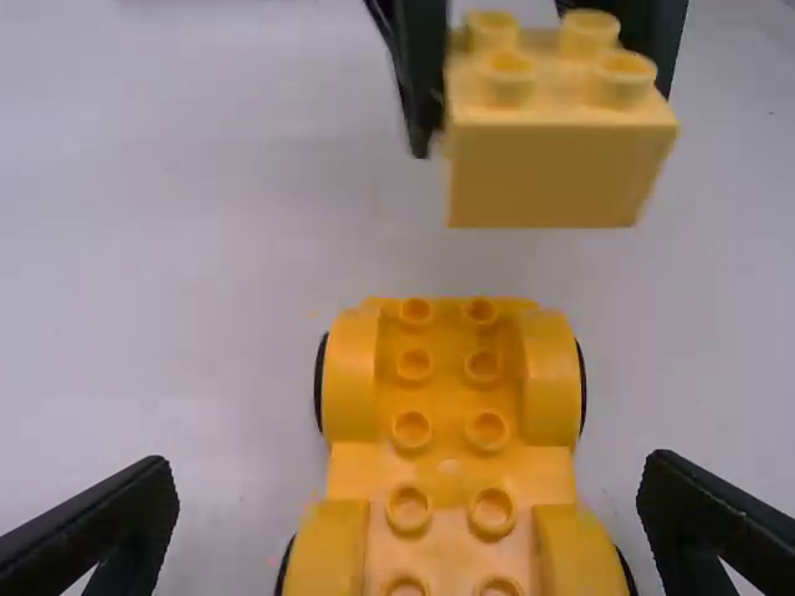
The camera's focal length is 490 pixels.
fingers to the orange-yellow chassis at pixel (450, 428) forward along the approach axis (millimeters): 14
